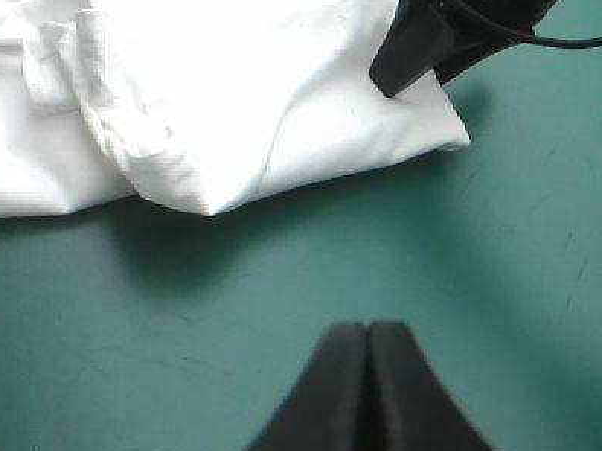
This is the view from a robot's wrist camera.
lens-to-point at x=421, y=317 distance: 39.0 cm.
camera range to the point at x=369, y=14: 43.0 cm.
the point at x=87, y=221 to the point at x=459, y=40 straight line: 20.9 cm.
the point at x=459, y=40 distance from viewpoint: 38.1 cm.
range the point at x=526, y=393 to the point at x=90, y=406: 20.7 cm.
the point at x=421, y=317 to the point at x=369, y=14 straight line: 17.7 cm.
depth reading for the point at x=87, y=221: 38.4 cm.
